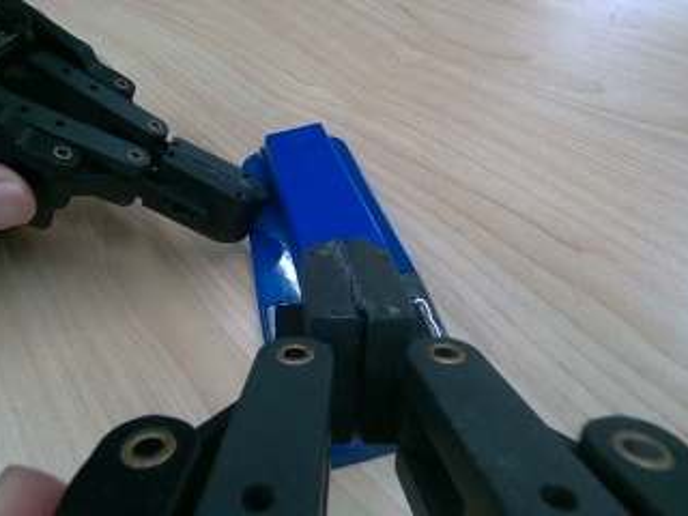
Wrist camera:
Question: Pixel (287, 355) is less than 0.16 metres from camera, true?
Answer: yes

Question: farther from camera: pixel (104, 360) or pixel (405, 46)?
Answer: pixel (405, 46)

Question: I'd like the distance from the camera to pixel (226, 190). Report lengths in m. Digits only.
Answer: 0.157

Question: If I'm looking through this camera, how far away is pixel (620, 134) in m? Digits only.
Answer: 0.217

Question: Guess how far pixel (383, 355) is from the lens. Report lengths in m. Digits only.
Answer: 0.078

